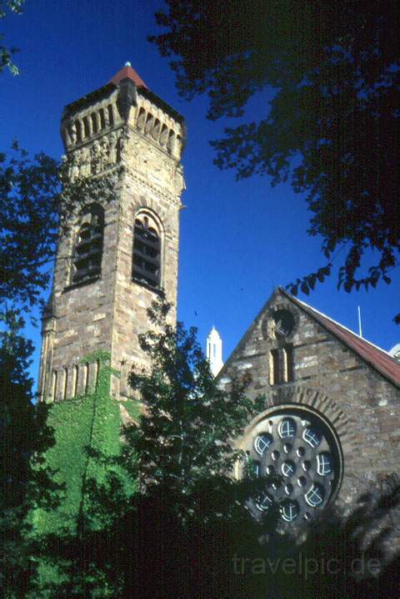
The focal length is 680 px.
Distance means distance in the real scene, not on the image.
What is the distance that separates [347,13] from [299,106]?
4.10ft

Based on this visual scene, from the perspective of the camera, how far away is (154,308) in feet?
51.6

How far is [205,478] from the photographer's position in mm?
12195

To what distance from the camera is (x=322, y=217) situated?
9125 millimetres

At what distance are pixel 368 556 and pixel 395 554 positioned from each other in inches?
22.6

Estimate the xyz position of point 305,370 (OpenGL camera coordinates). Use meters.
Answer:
(2.82, -1.91, -18.17)

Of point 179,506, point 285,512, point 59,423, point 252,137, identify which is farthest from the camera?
point 59,423

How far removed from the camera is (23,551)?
16953mm

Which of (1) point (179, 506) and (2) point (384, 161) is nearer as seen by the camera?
(2) point (384, 161)

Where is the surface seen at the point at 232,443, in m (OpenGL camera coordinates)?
(0.88, -3.96, -18.70)

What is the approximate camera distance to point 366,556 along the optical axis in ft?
48.2

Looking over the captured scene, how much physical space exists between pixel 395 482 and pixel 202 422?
4.94m

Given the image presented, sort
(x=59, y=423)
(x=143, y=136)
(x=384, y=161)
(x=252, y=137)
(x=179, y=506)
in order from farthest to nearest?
(x=143, y=136) → (x=59, y=423) → (x=179, y=506) → (x=252, y=137) → (x=384, y=161)

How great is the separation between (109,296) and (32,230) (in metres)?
10.7

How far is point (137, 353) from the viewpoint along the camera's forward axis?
2448cm

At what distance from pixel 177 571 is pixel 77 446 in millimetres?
11251

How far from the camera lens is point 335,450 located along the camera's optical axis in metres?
16.8

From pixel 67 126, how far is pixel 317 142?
23.0 m

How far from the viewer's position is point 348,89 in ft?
28.0

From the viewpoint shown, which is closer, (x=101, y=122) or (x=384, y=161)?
(x=384, y=161)

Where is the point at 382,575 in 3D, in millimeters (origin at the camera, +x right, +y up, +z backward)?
(3867, -5867, -14406)

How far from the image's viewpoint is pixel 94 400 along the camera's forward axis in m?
22.7

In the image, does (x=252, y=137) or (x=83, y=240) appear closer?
(x=252, y=137)
